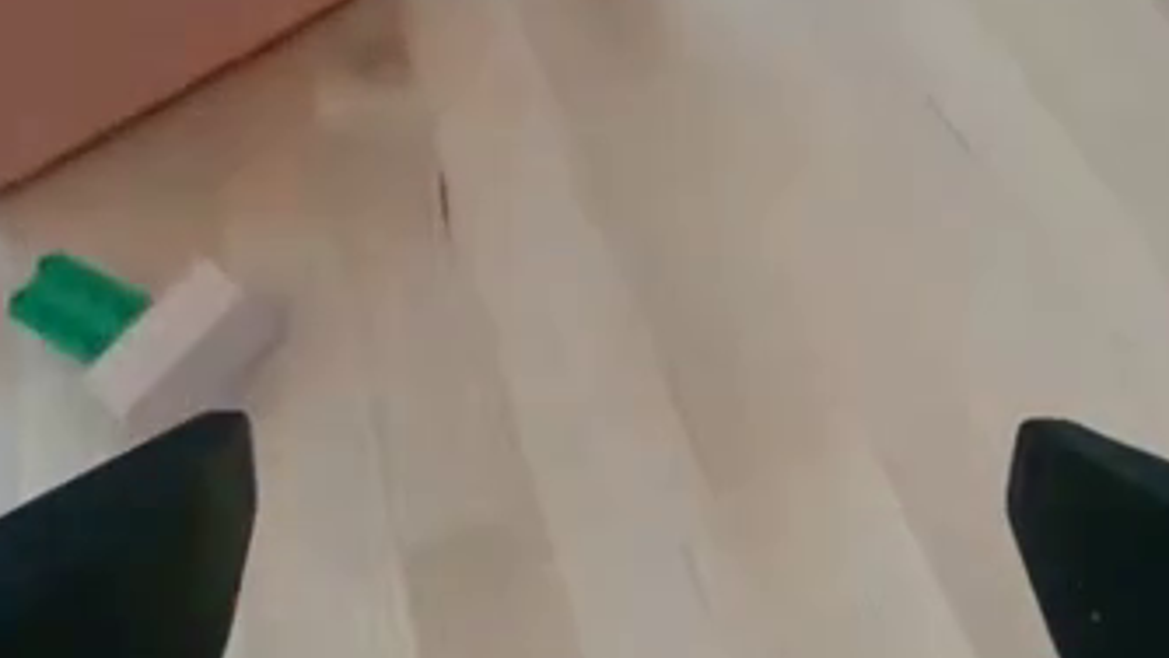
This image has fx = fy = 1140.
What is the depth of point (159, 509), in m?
0.090
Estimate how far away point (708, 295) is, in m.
0.353
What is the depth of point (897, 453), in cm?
30.6
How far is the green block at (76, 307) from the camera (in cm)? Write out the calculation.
True size ≈ 3.3 cm
Endpoints: (56, 349), (95, 271)
Size in pixels = √((95 - 56)² + (349 - 271)²) = 87 px
Depth = focal length · true size / size in pixels = 1140 · 3.3 / 87 = 43.2 cm
